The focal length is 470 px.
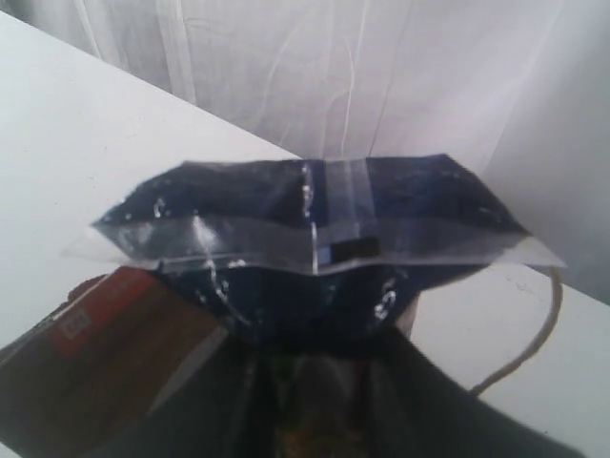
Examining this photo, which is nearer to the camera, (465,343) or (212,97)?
(465,343)

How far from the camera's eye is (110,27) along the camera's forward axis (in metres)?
0.931

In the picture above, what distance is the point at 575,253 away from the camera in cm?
64.2

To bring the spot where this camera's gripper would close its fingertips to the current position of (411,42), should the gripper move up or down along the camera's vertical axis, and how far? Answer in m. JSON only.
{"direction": "up", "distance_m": 0.240}

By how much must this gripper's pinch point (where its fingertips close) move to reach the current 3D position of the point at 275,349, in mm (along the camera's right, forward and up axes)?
(-7, -31, 7)

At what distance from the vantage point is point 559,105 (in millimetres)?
524

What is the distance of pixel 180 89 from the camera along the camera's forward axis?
930mm

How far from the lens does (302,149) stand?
829mm

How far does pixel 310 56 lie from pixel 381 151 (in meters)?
0.179

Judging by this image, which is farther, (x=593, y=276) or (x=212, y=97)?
(x=212, y=97)

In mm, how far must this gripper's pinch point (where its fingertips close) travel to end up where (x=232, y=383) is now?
43

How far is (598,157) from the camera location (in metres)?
0.537

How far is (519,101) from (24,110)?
0.691 m

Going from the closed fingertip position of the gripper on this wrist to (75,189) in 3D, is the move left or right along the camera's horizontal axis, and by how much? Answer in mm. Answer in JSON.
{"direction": "left", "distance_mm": 299}

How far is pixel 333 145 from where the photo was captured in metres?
0.781

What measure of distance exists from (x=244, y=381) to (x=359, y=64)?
0.617m

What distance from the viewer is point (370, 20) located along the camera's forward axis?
59.7cm

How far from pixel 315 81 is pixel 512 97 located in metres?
0.284

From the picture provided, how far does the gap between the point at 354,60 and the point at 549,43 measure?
245mm

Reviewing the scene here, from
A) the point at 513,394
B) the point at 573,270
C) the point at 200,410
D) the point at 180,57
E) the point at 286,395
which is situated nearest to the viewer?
the point at 200,410

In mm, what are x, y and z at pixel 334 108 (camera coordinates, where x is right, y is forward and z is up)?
(47, 729, 156)

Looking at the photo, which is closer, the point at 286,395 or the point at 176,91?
the point at 286,395

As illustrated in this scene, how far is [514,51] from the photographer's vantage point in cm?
52.0

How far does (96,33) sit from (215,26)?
354 mm

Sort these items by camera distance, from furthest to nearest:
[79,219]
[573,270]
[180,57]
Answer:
[180,57]
[573,270]
[79,219]

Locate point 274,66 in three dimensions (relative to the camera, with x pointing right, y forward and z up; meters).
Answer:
(-0.047, 0.745, 0.225)

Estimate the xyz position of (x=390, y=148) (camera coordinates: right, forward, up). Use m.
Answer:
(0.133, 0.720, 0.092)
